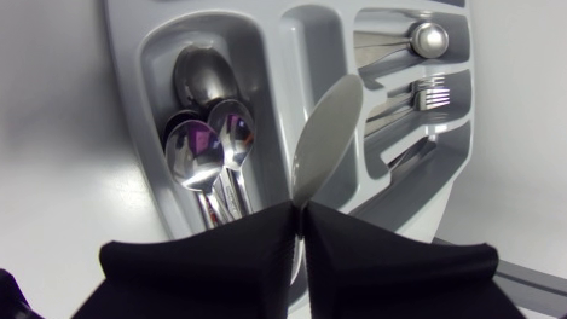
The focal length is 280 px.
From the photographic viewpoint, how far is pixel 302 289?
0.185 metres

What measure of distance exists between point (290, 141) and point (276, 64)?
0.040m

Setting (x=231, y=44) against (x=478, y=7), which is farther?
(x=478, y=7)

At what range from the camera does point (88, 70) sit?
0.107m

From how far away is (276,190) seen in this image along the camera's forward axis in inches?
6.38

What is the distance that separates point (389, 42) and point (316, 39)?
12.1cm

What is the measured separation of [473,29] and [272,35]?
0.507 meters

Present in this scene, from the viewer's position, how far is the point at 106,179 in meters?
0.125

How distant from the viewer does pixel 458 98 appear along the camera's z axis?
0.292 m

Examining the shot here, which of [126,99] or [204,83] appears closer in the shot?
[126,99]

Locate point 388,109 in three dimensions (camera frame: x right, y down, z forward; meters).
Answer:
(0.105, -0.049, 0.257)

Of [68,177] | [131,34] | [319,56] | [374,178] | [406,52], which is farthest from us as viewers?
[406,52]

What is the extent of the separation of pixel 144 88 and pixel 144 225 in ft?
0.272

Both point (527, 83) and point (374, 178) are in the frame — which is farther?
point (527, 83)

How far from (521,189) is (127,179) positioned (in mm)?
707

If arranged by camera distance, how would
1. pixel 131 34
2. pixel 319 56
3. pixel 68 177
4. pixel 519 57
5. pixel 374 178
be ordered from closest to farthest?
pixel 131 34, pixel 68 177, pixel 319 56, pixel 374 178, pixel 519 57

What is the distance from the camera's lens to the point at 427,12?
203mm

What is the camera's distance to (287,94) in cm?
13.5

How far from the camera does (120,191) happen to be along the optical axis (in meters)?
0.131

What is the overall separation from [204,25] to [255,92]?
44 millimetres

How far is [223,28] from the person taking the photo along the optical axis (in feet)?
0.407

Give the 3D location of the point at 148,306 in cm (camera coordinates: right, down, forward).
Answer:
(-2.5, 2.7, 4.1)

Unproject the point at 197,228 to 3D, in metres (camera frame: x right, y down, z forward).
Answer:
(-0.053, 0.043, 0.159)
